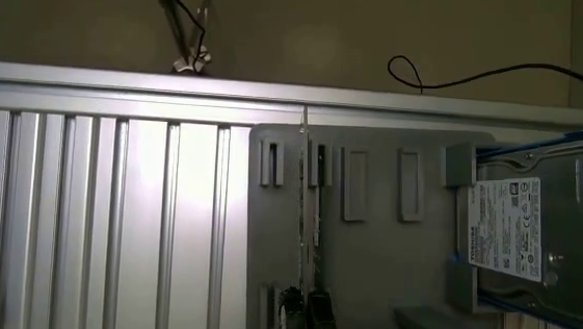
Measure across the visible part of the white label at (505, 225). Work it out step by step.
Real size: about 6.1 cm
Edges: (505, 179), (505, 273)
Size in pixels = 273 - 179 = 94 px
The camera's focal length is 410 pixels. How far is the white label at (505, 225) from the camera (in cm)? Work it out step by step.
Distance = focal length * real size / size in pixels = 410 * 6.1 / 94 = 26.6 cm
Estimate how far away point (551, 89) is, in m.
1.280
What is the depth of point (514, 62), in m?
1.274
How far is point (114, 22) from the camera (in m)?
1.165
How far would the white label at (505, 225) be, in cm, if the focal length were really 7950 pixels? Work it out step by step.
Distance = focal length * real size / size in pixels = 7950 * 6.1 / 94 = 515.9 cm
